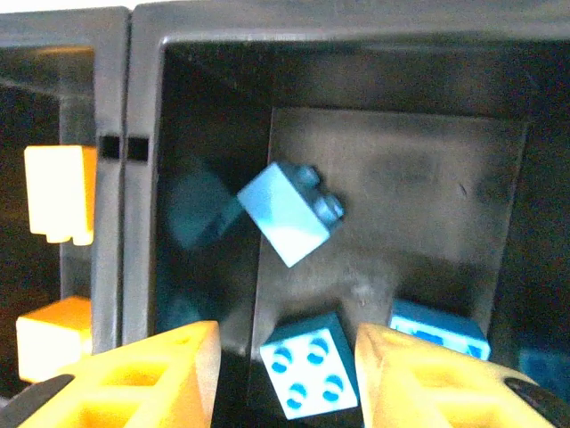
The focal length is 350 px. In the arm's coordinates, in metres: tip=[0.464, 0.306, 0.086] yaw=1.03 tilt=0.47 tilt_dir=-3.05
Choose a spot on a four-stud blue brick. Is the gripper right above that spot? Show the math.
Four-stud blue brick: pixel (310, 364)
Going straight down, the gripper lands at: (328, 279)
Gap right in the image ≈ -0.003 m
Gap up in the image ≈ -0.028 m
Image right, in the arm's axes = (cos(yaw), sin(yaw)) = (cos(1.03), sin(1.03)) = (0.515, 0.857)
Image up, in the arm's axes = (-sin(yaw), cos(yaw)) = (-0.857, 0.515)
Move = gap right × image right + gap up × image up = -0.003 × (0.515, 0.857) + (-0.028) × (-0.857, 0.515) = (0.022, -0.017) m
Target = tip + move = (0.464, 0.306) + (0.022, -0.017) = (0.486, 0.289) m
Distance to move = √(0.022² + (-0.017)²) = 0.028 m
Lined up (within 0.02 m)? 0.028 ≥ 0.02, so no
